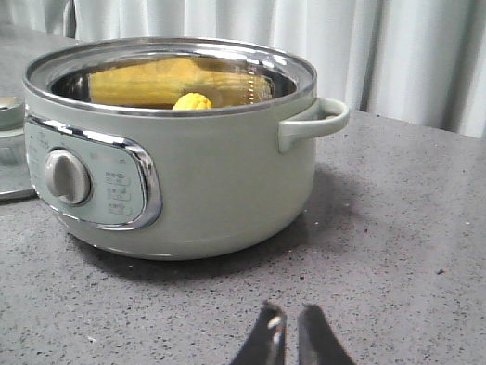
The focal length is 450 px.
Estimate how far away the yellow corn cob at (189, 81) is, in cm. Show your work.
Real size ≈ 16.3 cm
Edges: (90, 83), (267, 80)
Apparent size = √((267 - 90)² + (83 - 80)²) = 177 px
Distance = focal length · real size / apparent size = 450 · 16.3 / 177 = 41.4 cm
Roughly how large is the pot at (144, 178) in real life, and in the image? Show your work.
Real size ≈ 21.9 cm
Edges: (26, 149), (314, 149)
Apparent size = 314 - 26 = 288 px
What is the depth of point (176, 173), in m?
0.31
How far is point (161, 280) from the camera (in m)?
0.36
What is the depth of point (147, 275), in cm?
36.0
